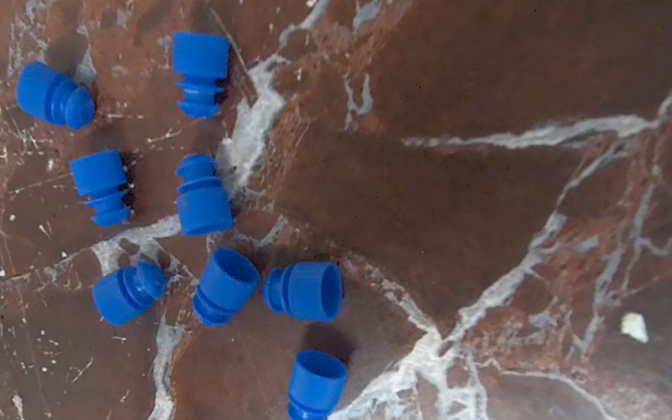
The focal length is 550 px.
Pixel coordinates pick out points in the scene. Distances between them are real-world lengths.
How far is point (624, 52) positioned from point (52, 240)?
178 millimetres

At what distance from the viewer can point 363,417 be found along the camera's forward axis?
16.3 cm

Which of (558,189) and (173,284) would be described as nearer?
(558,189)

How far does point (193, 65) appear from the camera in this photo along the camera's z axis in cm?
15.7

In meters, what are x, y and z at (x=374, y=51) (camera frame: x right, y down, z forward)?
(0.009, -0.038, 0.159)

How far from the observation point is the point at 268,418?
0.562 feet

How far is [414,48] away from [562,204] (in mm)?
54

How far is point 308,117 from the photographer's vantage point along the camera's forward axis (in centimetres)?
16.4

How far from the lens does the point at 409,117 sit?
157 millimetres

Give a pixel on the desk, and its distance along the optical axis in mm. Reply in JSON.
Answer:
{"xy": [621, 153], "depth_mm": 145}

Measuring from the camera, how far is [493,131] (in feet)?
0.500

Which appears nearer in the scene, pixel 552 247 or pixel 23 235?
pixel 552 247

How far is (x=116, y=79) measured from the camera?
179 millimetres

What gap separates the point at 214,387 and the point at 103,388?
0.148 feet

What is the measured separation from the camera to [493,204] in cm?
15.3

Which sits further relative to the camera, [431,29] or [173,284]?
[173,284]

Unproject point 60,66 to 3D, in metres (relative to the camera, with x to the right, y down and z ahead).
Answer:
(-0.092, -0.043, 0.184)

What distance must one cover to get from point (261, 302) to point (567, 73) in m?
0.100
